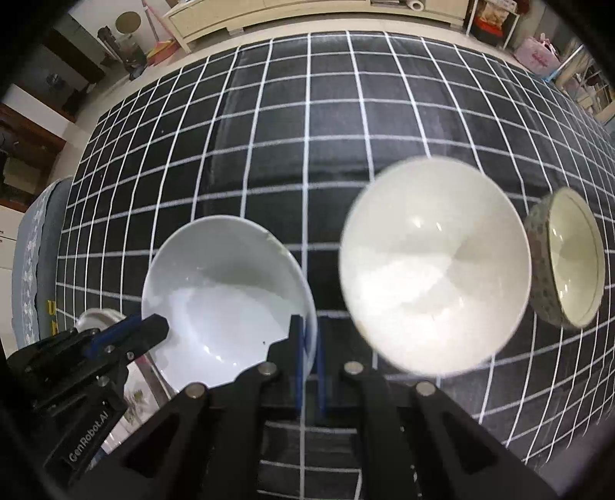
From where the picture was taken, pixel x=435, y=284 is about 0.151 metres away.
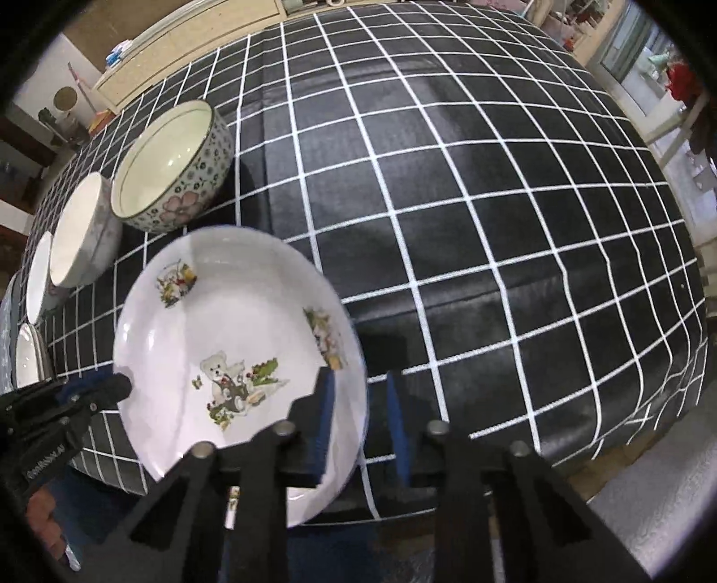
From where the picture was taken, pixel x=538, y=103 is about 0.173 metres away.
